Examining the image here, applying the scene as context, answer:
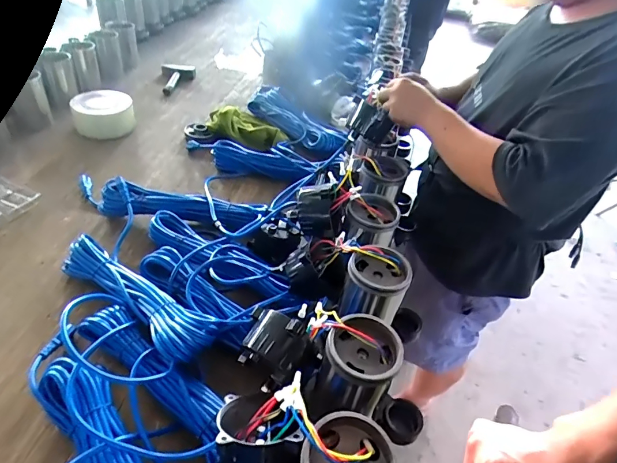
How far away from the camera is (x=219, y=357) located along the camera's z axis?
628 millimetres

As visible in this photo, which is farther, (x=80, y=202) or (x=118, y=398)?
(x=80, y=202)

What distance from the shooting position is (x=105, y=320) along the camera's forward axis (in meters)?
0.61

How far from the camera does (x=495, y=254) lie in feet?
2.80

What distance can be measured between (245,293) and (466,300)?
0.51 m

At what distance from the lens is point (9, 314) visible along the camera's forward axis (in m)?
0.65

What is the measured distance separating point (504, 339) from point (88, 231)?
170.2cm

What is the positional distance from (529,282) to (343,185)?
1.682 feet

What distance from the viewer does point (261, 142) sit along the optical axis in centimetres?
116.4

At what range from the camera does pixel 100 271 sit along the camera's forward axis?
27.07 inches

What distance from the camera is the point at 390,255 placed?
59.3 centimetres

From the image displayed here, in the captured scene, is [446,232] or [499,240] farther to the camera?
[446,232]

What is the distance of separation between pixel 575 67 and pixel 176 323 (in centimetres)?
71.3

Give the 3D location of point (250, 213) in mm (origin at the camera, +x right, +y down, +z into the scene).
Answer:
(-120, -37, 835)

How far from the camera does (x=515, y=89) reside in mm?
769

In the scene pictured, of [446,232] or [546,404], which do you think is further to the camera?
[546,404]

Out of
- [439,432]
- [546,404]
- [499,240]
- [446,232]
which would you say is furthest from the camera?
[546,404]

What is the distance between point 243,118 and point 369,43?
1148mm

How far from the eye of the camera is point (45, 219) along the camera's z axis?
862 mm

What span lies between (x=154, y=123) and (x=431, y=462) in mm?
1416

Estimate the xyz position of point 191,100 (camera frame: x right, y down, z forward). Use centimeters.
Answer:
(-39.7, -44.4, 137.7)

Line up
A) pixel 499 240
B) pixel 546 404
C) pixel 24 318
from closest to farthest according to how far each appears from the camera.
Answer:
pixel 24 318 < pixel 499 240 < pixel 546 404

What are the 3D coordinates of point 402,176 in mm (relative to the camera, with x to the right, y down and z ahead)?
(182, -105, 783)
